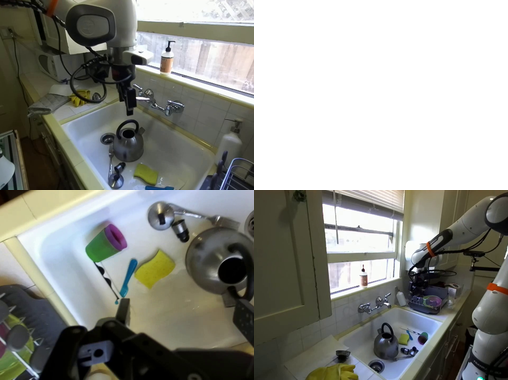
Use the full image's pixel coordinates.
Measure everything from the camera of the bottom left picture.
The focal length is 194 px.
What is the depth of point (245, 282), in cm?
51.5
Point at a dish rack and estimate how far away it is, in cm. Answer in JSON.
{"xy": [51, 315], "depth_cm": 45.2}
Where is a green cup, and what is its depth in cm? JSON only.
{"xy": [98, 246], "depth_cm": 50.7}
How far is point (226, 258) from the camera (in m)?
0.465
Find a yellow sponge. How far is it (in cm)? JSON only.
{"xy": [155, 269], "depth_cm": 58.5}
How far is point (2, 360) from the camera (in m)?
0.434
